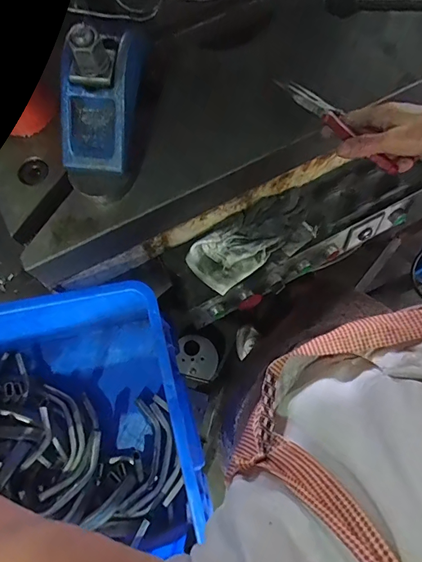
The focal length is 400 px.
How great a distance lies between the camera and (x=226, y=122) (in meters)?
0.496

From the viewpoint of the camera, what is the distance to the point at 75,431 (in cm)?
61.0

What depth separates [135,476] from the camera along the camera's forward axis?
1.899 feet

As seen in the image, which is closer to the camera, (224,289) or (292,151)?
(292,151)

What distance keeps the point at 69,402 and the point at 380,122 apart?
57.0 cm

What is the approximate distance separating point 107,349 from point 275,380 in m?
0.443

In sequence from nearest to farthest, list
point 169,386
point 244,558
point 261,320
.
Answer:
point 244,558, point 169,386, point 261,320

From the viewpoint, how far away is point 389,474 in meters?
0.164

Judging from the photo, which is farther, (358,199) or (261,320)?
(261,320)

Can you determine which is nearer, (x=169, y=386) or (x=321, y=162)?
(x=169, y=386)

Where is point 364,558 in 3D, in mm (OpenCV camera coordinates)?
(57, 103, 148)

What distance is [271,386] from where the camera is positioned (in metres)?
0.260

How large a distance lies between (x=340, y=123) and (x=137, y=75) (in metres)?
0.222

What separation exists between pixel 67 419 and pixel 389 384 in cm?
52.7

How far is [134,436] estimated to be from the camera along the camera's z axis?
2.076 feet

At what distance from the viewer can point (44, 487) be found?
0.590 m

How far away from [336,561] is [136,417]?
0.526m

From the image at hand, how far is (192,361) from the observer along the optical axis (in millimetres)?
1232

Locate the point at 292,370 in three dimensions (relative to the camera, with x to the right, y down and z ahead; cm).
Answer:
(5.7, 6.3, 27.9)

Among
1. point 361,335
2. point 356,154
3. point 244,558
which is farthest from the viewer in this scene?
point 356,154

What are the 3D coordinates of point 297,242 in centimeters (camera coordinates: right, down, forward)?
(12.5, -5.5, 57.3)

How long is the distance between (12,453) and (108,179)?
0.415 m

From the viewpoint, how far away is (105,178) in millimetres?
421
